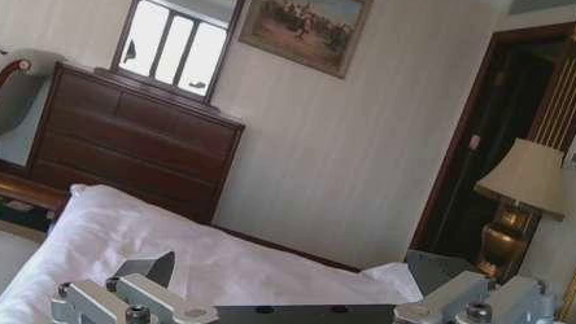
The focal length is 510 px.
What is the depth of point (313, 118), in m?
3.609
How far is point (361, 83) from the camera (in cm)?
362.0
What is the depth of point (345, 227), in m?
3.756
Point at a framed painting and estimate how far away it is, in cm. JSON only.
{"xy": [306, 20], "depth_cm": 348.9}
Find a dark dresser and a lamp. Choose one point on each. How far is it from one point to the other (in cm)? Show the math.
Dark dresser: pixel (110, 130), depth ≈ 297.2 cm
Lamp: pixel (526, 179), depth ≈ 240.8 cm
Offset in the image plane ≈ 214.4 cm
Depth offset = 297.2 − 240.8 = 56.4 cm
Distance = √(offset in the image plane² + depth offset²) = √(214.4² + 56.4²) = 221.7 cm
